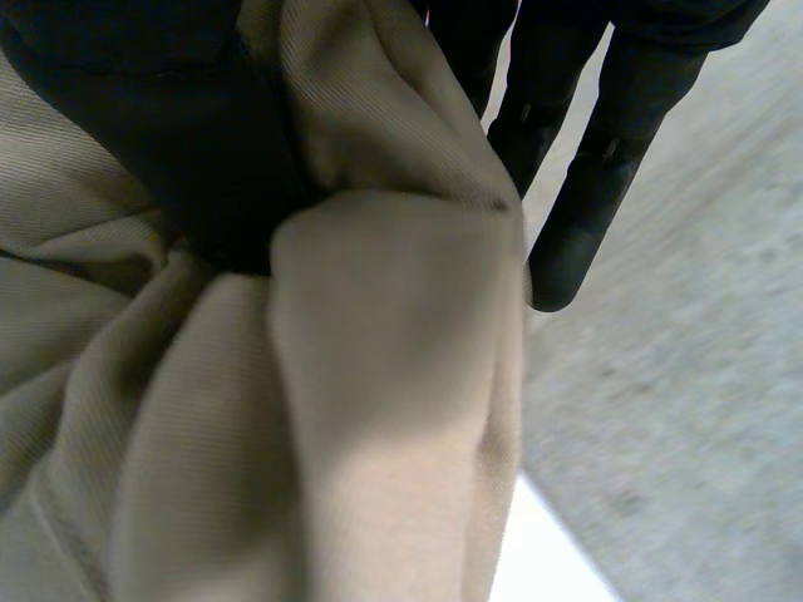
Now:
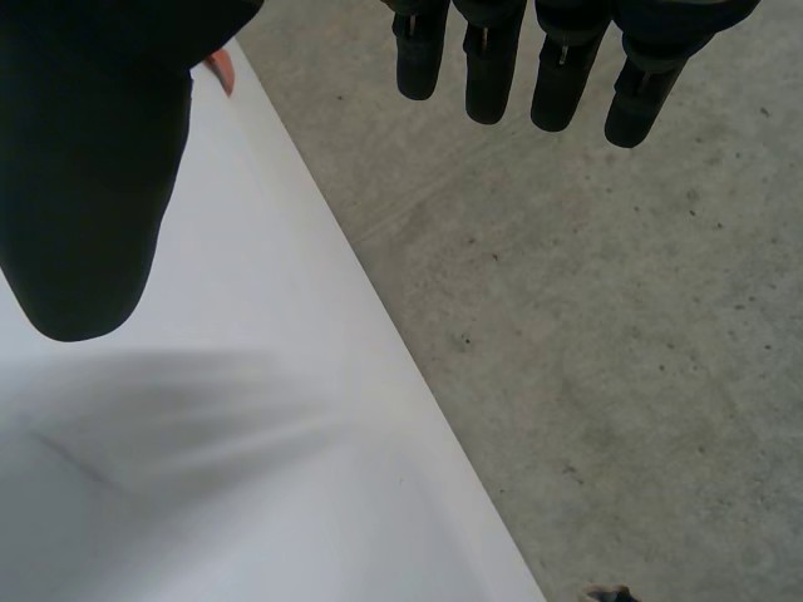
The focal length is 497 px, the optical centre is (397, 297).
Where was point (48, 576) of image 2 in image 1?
out of view
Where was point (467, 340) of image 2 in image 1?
[631, 499]
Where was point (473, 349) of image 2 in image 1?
[642, 510]
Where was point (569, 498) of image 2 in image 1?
out of view
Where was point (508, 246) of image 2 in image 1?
[660, 374]
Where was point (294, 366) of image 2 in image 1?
out of view
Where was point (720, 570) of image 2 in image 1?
out of view
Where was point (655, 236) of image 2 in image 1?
out of view
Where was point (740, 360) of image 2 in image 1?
out of view
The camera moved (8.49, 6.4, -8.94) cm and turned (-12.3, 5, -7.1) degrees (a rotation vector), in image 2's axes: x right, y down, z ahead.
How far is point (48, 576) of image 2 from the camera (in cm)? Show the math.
Match in image 1: out of view, so can't triangulate
Estimated depth ≈ 16.5 cm
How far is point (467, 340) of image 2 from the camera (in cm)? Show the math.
Match in image 1: (631, 499)
Lens distortion: small
With the camera's turn undone = (631, 499) rotated by (12.3, -5, 7.1) degrees = (550, 400)
Parallax in x = 550 − 467 = 83 px
Pixels from centre = 550 − 397 = 153 px
Depth = (focal length × move right − pixels from centre × move ahead) / parallax = (497 × 8.49 − 153 × (-8.94)) / 83 = (4219.53 − (-1367.82)) / 83 = 5587.35 / 83 = 67.3 cm
